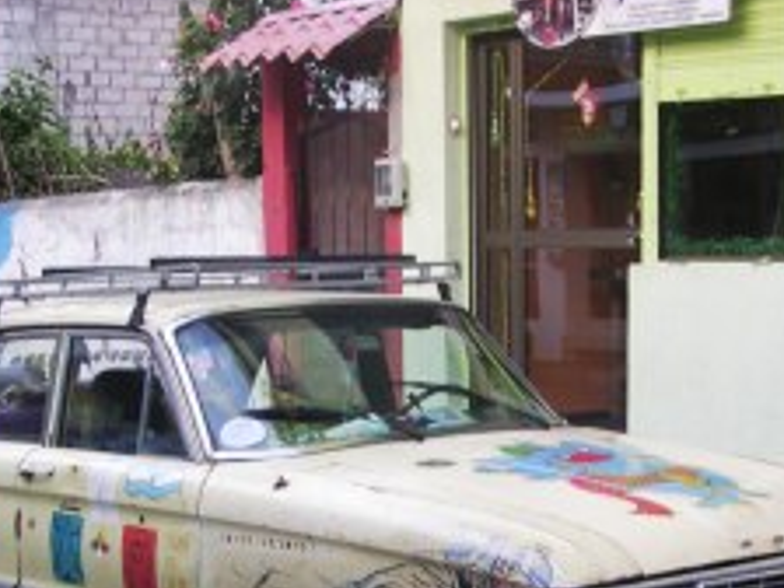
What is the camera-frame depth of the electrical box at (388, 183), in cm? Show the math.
Opposite edges: (387, 155), (388, 211)
Physical size across the line of sight ≈ 32.1 cm
Apparent size = √((388 − 387)² + (211 − 155)²) = 56 px
Focal length ≈ 1720 px
Depth = focal length × physical size / apparent size = 1720 × 32.1 / 56 = 985.9 cm
